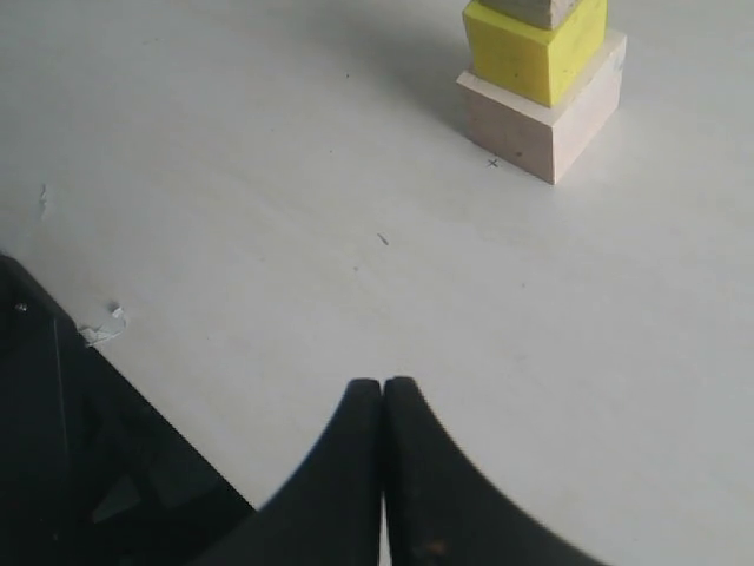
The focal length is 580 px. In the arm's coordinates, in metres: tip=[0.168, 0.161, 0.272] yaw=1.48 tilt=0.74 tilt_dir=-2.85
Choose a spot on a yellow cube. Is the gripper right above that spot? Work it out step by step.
Yellow cube: pixel (533, 61)
Where the gripper would land: (509, 446)
Error right in the picture ≈ 0.035 m
Error up in the picture ≈ 0.217 m
Picture right, in the arm's axes = (cos(yaw), sin(yaw)) = (cos(1.48), sin(1.48)) = (0.091, 0.996)
Picture up, in the arm's axes = (-sin(yaw), cos(yaw)) = (-0.996, 0.091)
Move = error right × picture right + error up × picture up = 0.035 × (0.091, 0.996) + 0.217 × (-0.996, 0.091) = (-0.213, 0.055) m
New position = tip + move = (0.168, 0.161) + (-0.213, 0.055) = (-0.045, 0.216) m
Distance to move = √((-0.213)² + 0.055²) = 0.220 m
Lined up (within 0.02 m)? 0.220 ≥ 0.02, so no
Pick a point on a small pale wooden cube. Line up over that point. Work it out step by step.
Small pale wooden cube: pixel (540, 138)
Where the gripper would land: (509, 446)
Error right in the picture ≈ 0.036 m
Error up in the picture ≈ 0.200 m
Picture right, in the arm's axes = (cos(yaw), sin(yaw)) = (cos(1.48), sin(1.48)) = (0.091, 0.996)
Picture up, in the arm's axes = (-sin(yaw), cos(yaw)) = (-0.996, 0.091)
Move = error right × picture right + error up × picture up = 0.036 × (0.091, 0.996) + 0.200 × (-0.996, 0.091) = (-0.196, 0.054) m
New position = tip + move = (0.168, 0.161) + (-0.196, 0.054) = (-0.028, 0.215) m
Distance to move = √((-0.196)² + 0.054²) = 0.203 m
Lined up before the move (within 0.02 m)? 0.203 ≥ 0.02, so no
